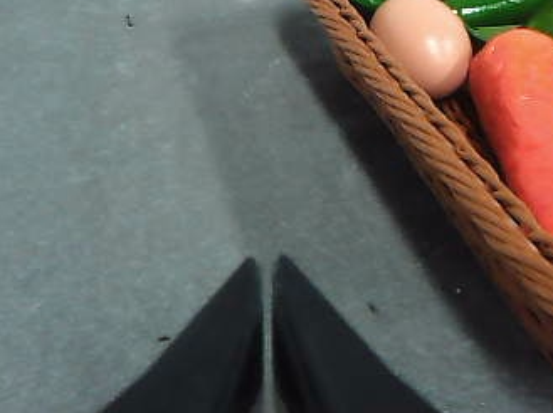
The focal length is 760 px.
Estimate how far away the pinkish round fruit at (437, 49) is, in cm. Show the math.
True size ≈ 5.3 cm
Edges: (386, 2), (466, 76)
Size in the image = √((466 − 386)² + (76 − 2)²) = 109 px
Distance = focal length × true size / size in the image = 760 × 5.3 / 109 = 37.0 cm
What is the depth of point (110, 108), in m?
0.39
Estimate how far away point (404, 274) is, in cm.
28.7
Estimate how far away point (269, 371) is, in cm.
25.4
